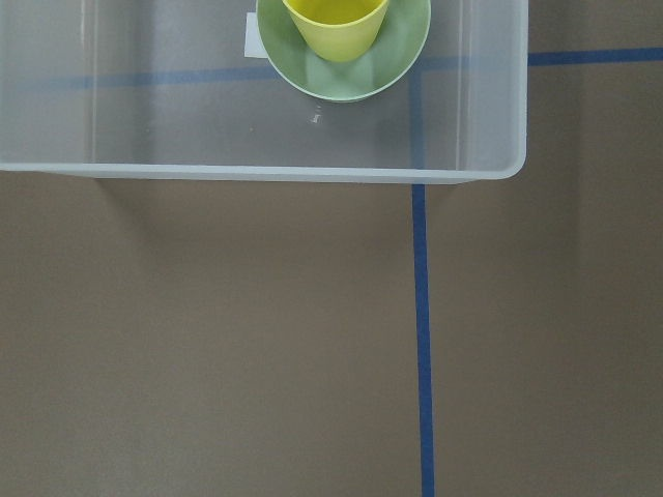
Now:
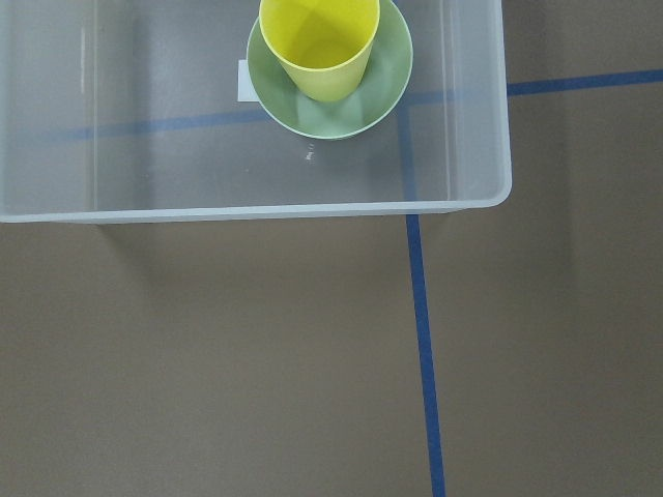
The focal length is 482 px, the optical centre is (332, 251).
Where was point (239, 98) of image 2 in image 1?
[246, 54]
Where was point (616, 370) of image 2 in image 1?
[612, 351]
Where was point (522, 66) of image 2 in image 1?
[542, 35]
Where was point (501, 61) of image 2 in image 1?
[524, 27]
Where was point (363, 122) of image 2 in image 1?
[373, 86]
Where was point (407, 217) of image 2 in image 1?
[413, 187]
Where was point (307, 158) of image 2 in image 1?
[313, 121]
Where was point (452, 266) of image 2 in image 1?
[455, 239]
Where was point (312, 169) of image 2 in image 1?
[318, 131]
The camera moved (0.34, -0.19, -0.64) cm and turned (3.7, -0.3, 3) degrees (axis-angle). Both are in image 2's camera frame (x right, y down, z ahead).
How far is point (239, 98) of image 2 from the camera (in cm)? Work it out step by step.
Match in image 1: (246, 54)
Lens distortion: small
Corrected for the turn = (246, 54) rotated by (-3.7, 0.3, -3) degrees = (241, 94)
Shift in y = 94 − 98 = -4 px, too small to triangulate
Depth by eye ≈ 39.6 cm
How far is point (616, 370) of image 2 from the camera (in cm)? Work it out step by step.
Match in image 1: (612, 351)
Lens distortion: small
Corrected for the turn = (612, 351) rotated by (-3.7, 0.3, -3) degrees = (625, 369)
Shift in x = 625 − 616 = 9 px, too small to triangulate
Depth by eye ≈ 37.1 cm
